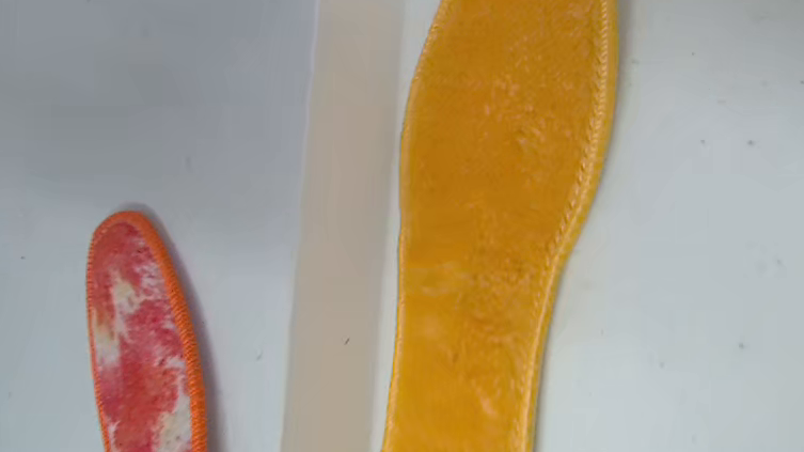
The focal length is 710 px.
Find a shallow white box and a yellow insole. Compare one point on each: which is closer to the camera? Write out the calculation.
Shallow white box: pixel (755, 391), depth ≈ 19.7 cm
Yellow insole: pixel (513, 89), depth ≈ 23.9 cm
Comparison: 19.7 < 23.9
Closer to the camera: shallow white box
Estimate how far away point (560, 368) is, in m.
0.227
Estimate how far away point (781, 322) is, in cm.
19.6
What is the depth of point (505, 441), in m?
0.226
